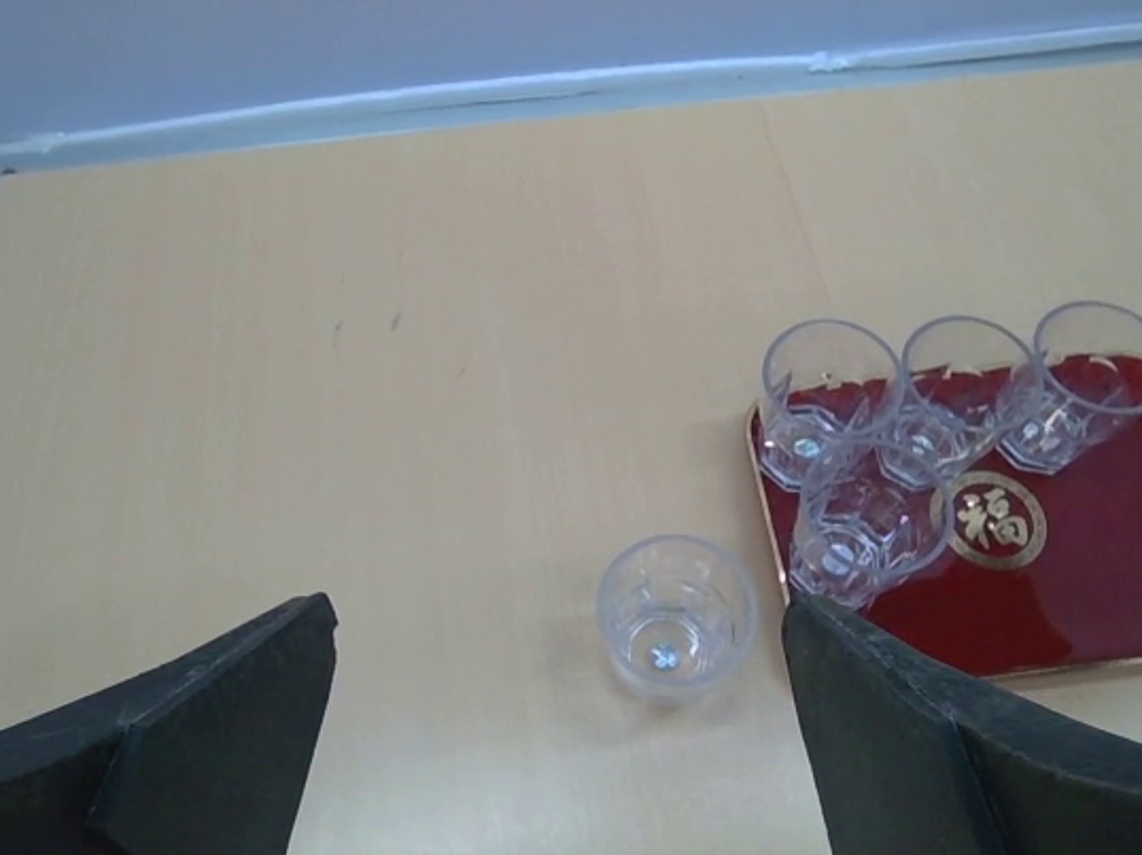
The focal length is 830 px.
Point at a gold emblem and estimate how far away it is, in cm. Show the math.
Pixel: (998, 525)
Edges: (949, 520), (1045, 520)
Size in the image = 1045 - 949 = 96 px
Actual size ≈ 4.9 cm
Depth = focal length × actual size / size in the image = 830 × 4.9 / 96 = 42.4 cm
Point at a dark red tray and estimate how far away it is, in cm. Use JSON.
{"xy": [1134, 563], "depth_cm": 41.0}
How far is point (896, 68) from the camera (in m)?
0.583
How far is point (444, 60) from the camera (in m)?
0.553
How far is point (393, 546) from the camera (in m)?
0.416
